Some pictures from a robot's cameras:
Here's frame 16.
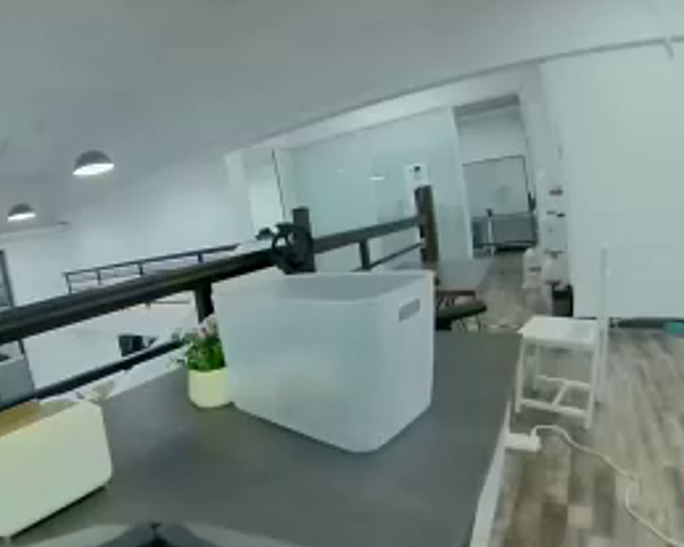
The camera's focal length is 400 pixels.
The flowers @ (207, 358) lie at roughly 0.78 m from the camera.
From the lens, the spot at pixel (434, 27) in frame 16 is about 3.54 m away.
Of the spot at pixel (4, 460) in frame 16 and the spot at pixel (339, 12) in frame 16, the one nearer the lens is the spot at pixel (4, 460) in frame 16.
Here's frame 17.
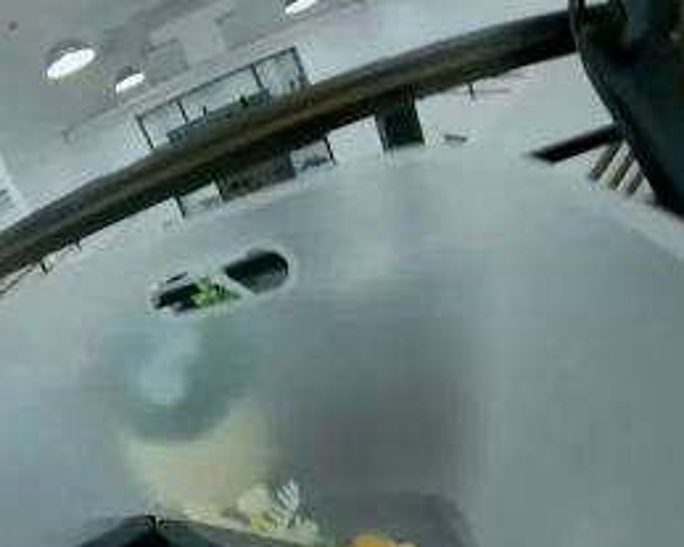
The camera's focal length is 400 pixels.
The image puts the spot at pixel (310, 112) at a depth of 0.59 m.
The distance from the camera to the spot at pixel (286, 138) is 0.59 m.
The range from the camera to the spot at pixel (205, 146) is 0.56 m.
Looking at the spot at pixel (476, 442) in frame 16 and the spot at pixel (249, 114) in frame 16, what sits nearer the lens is the spot at pixel (476, 442) in frame 16.
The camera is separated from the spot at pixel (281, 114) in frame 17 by 0.57 m.
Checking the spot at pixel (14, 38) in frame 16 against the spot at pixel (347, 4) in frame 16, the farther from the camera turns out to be the spot at pixel (347, 4) in frame 16.
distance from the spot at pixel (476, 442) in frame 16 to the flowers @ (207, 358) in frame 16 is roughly 0.52 m
